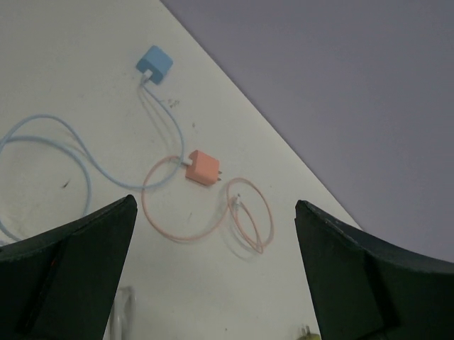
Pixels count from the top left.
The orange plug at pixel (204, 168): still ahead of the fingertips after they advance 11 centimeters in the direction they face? yes
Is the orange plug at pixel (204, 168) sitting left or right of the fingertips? left
